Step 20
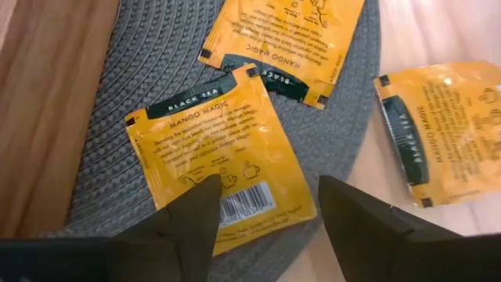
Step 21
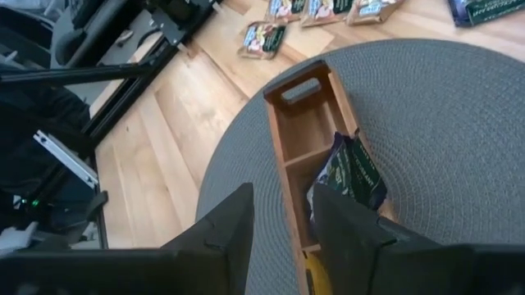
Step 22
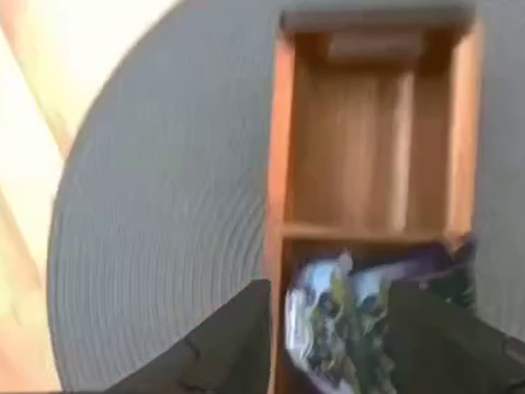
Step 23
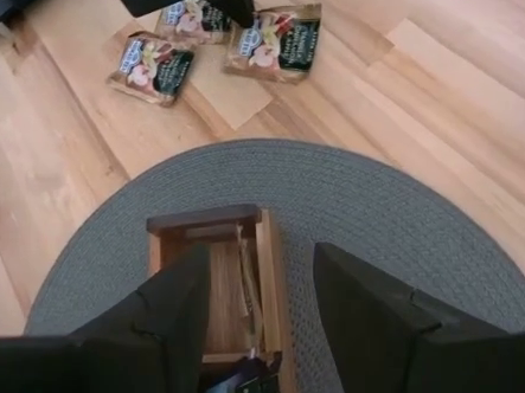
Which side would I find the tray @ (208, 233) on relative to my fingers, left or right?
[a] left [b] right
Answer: [a]
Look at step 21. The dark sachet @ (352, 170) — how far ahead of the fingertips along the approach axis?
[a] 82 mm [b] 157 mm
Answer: [a]
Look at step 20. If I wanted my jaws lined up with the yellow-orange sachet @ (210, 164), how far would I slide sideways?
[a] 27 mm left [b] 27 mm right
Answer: [a]
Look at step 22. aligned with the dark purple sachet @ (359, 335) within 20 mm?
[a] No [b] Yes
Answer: [a]
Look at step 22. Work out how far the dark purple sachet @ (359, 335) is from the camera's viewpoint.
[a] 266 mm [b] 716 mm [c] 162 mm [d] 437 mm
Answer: [c]
